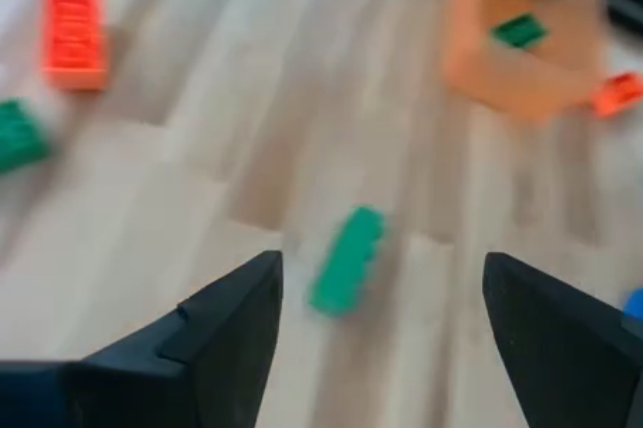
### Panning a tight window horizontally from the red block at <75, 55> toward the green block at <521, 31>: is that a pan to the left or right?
Right.

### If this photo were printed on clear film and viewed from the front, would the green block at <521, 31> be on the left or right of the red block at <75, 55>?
Right.

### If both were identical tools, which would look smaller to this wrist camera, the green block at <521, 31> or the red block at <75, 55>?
The green block.

